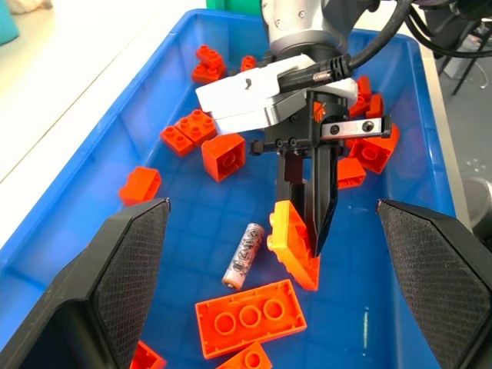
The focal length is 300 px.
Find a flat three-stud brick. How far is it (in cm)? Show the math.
Location: (250, 317)
Edges: (199, 332), (298, 302)
Apparent span = sqrt((298 - 199)**2 + (332 - 302)**2) = 103 px
True span ~ 5.7 cm
Depth = focal length * true span / apparent span = 300 * 5.7 / 103 = 16.6 cm
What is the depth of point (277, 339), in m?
0.17
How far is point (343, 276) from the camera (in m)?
0.20
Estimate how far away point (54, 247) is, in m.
0.17
